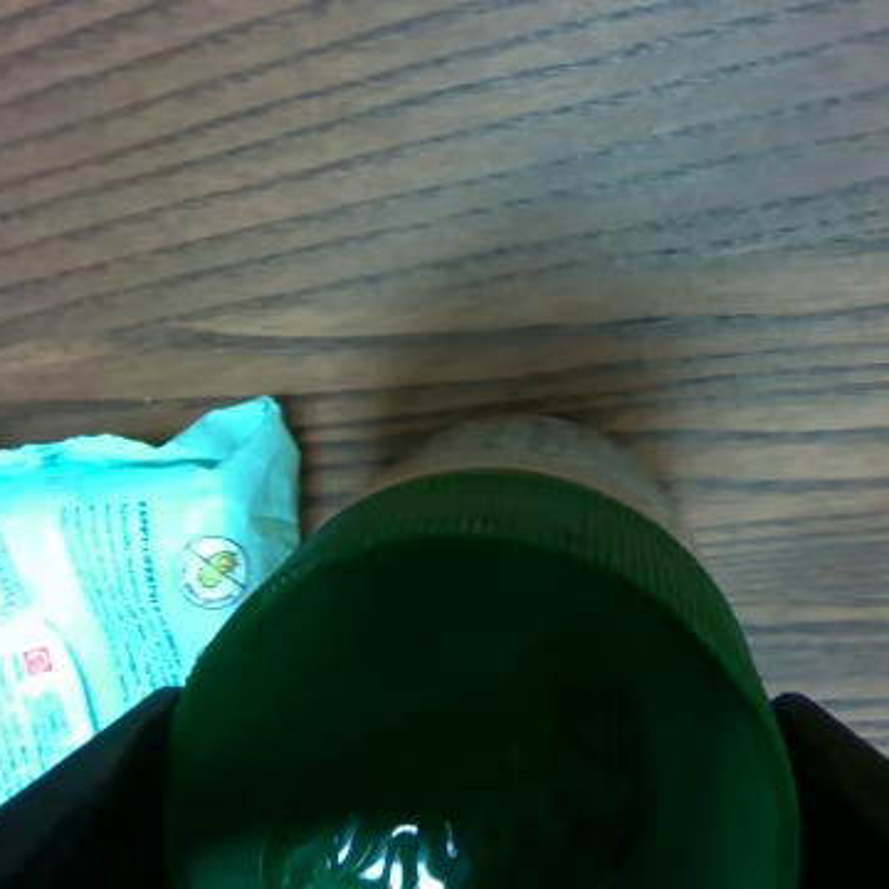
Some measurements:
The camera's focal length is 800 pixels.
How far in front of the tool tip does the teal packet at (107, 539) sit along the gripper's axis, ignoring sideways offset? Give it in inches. 2.0 inches
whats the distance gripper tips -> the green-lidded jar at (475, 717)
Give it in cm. 1.9 centimeters
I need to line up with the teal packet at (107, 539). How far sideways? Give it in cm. Left 6.9 centimeters
